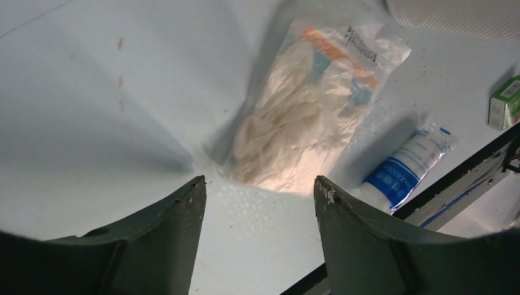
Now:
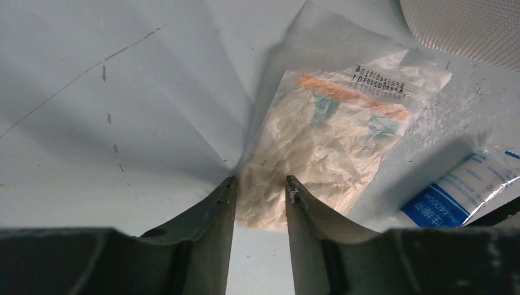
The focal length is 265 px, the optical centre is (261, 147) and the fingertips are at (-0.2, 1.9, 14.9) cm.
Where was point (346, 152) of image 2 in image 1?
[331, 110]
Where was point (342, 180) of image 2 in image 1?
[327, 138]
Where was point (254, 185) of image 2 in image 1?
[253, 139]
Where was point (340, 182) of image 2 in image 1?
[325, 141]
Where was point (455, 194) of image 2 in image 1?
[408, 163]
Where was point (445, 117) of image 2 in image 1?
[401, 94]
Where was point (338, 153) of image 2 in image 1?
[325, 110]
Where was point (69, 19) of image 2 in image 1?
out of view
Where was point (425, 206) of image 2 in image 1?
[385, 174]
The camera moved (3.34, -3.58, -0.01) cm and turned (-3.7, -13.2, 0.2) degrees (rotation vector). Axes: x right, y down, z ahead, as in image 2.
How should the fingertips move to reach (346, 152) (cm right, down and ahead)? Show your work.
Match in image 1: (331, 110)
Lens distortion: small
Without the rotation = (331, 110) rotated by (3.7, 13.2, -0.2) degrees = (403, 87)
Shift in y = 87 − 152 = -65 px
Pixels from centre = 87 − 147 = -60 px
Depth = (focal length × move down − pixels from centre × move ahead) ÷ shift = (265 × (-3.58) − (-60) × (-0.01)) ÷ (-65) = (-948.7 − 0.6) ÷ (-65) = -949.3 ÷ (-65) = 14.6 cm
Right of the camera = (x − centre x) × depth ÷ focal length = (346 − 261) × 14.6 ÷ 265 = 4.7 cm
Down from the camera = (y − centre y) × depth ÷ focal length = (152 − 147) × 14.6 ÷ 265 = 0.3 cm
Offset = (right, down, depth) − fingertips = (4.7, 0.3, 14.6) − (-0.2, 1.9, 14.9) = (4.9, -1.6, -0.3) cm
If I closed now, would that point be between the fingertips? maybe
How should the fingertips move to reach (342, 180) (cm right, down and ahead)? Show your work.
Match in image 1: (327, 138)
Lens distortion: small
Without the rotation = (327, 138) rotated by (3.7, 13.2, -0.2) degrees = (398, 119)
Shift in y = 119 − 180 = -61 px
Pixels from centre = 119 − 147 = -28 px
Depth = (focal length × move down − pixels from centre × move ahead) ÷ shift = (265 × (-3.58) − (-28) × (-0.01)) ÷ (-61) = (-948.7 − 0.28) ÷ (-61) = -948.98 ÷ (-61) = 15.6 cm
Right of the camera = (x − centre x) × depth ÷ focal length = (342 − 261) × 15.6 ÷ 265 = 4.8 cm
Down from the camera = (y − centre y) × depth ÷ focal length = (180 − 147) × 15.6 ÷ 265 = 1.9 cm
Offset = (right, down, depth) − fingertips = (4.8, 1.9, 15.6) − (-0.2, 1.9, 14.9) = (5.0, 0.0, 0.7) cm
If I closed now, would that point be between the fingertips? maybe
